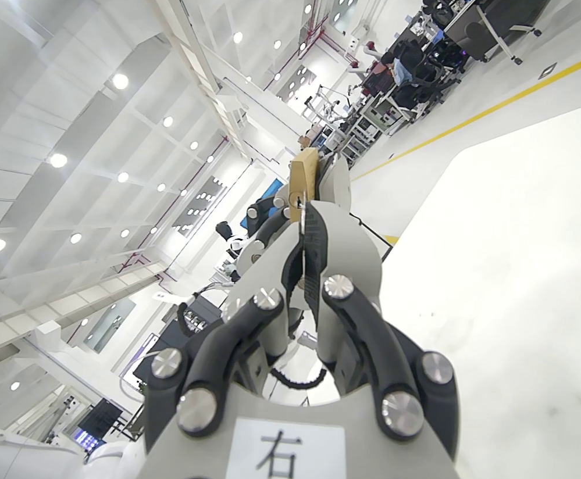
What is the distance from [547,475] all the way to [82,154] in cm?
461.5

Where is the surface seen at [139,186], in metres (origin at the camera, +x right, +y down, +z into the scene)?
(-2.838, -1.000, 5.056)

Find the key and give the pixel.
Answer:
[300,224]

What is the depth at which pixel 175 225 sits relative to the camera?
6132mm

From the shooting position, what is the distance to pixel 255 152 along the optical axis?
614.2cm

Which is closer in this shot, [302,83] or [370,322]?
[370,322]

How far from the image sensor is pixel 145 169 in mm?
4916

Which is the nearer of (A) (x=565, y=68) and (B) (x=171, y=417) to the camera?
(B) (x=171, y=417)

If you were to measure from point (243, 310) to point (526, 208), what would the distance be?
399 millimetres

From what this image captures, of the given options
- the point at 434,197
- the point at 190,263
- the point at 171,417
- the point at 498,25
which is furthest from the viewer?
the point at 190,263

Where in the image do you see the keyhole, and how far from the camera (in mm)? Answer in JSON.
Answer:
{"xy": [294, 200], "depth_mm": 160}

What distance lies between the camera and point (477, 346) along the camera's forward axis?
0.943 feet

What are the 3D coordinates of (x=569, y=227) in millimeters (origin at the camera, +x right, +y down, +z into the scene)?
(281, -12, 268)

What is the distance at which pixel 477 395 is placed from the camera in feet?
0.844

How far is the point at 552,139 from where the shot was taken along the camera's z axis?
35.5 cm

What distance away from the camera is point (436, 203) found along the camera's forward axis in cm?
54.3

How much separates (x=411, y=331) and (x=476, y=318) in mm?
100

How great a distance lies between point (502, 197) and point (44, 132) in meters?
4.099

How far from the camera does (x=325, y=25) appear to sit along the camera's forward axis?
599.4cm
